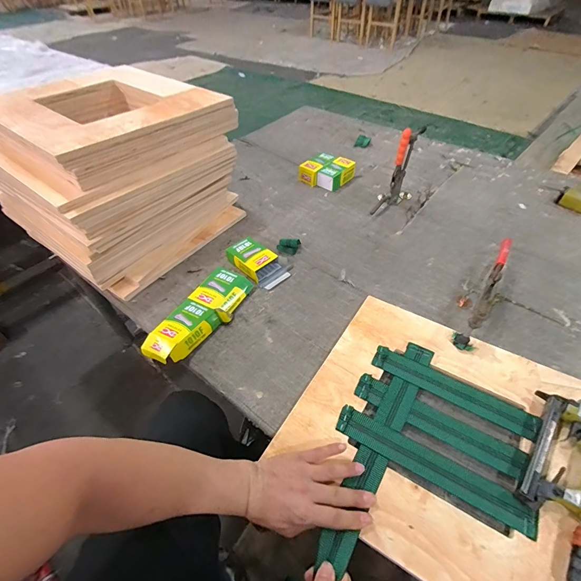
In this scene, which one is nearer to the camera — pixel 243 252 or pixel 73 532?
pixel 73 532

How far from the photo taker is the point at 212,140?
783mm

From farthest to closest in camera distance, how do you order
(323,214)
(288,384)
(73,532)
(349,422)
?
(323,214) > (288,384) > (349,422) > (73,532)

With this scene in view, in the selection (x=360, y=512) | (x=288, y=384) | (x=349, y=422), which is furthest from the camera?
(x=288, y=384)

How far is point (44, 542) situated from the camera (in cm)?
26.4

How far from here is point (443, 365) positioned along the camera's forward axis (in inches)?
23.95

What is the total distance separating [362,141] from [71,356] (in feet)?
4.543

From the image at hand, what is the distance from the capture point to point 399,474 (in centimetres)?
49.1

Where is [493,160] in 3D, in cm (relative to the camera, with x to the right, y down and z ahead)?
(69.2, -44.3, 113.7)

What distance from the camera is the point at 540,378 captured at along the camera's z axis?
0.581m

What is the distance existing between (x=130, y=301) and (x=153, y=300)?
5.2 cm

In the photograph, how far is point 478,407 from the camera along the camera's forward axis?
56.0 centimetres

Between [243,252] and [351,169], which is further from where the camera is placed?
[351,169]

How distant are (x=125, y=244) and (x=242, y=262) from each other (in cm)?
25.5

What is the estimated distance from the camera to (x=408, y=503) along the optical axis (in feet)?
1.527

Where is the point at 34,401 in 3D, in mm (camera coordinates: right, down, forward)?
(-901, 390, 1172)

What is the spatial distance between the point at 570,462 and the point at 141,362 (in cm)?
120.4

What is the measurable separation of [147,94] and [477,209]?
96.9cm

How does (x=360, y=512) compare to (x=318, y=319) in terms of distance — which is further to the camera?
(x=318, y=319)

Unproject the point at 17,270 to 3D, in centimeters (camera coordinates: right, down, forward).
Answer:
(-104.5, -7.8, 127.8)

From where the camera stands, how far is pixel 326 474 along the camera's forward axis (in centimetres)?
47.0

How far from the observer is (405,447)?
0.521m

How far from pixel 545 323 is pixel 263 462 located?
61.7cm
